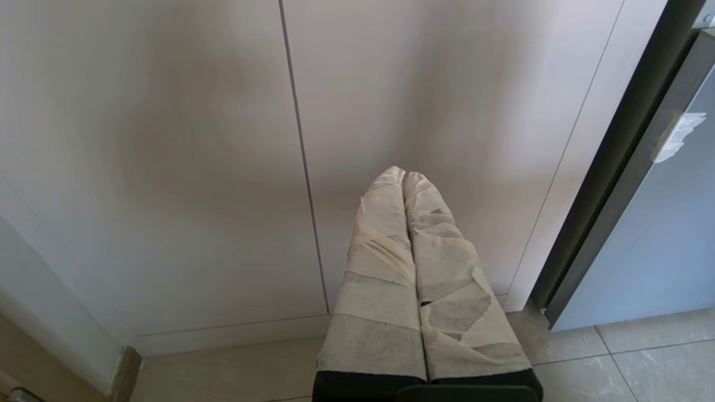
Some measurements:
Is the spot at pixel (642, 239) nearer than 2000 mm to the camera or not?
yep
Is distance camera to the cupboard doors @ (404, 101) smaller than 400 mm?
nope
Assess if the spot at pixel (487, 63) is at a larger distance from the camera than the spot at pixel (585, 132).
nope
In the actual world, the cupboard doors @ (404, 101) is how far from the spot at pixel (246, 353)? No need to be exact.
764 mm
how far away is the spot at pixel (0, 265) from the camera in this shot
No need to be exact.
648 mm
